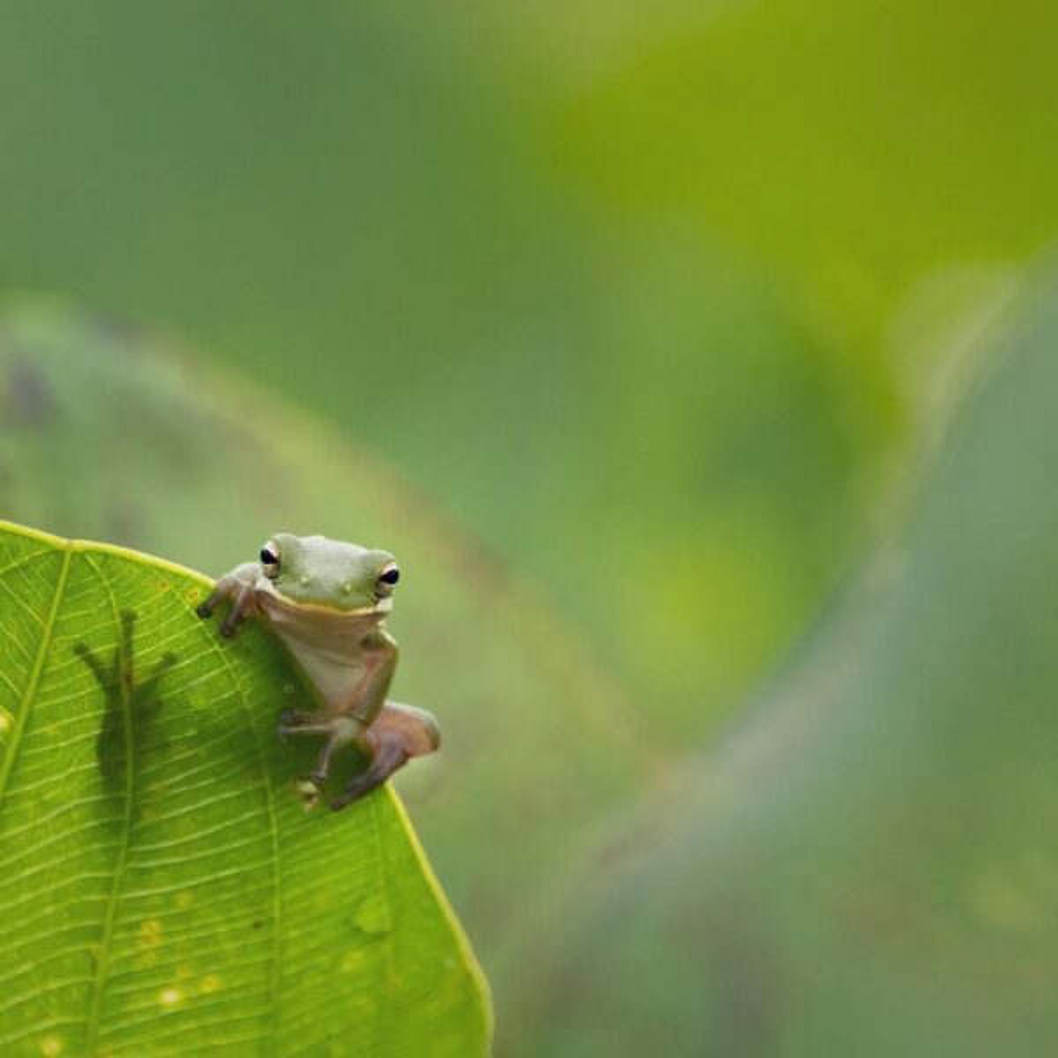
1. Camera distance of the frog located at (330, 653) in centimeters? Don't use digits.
Twenty-one centimetres
